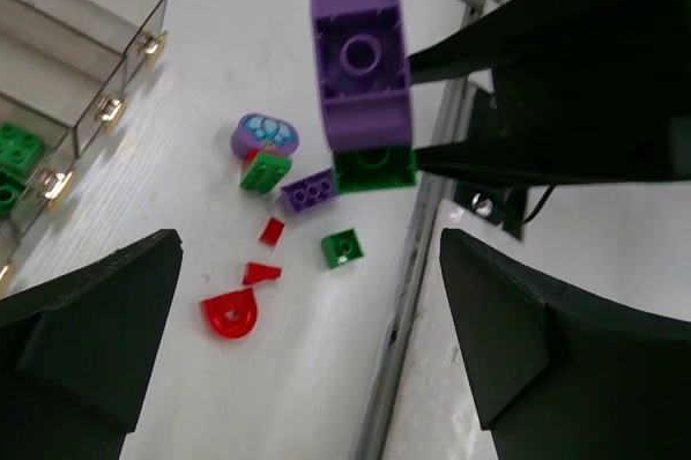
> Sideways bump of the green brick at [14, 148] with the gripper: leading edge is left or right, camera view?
left
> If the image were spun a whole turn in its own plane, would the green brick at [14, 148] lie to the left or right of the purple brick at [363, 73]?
left
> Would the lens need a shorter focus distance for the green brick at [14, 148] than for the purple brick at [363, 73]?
no
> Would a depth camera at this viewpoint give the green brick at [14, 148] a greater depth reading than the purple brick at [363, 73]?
yes
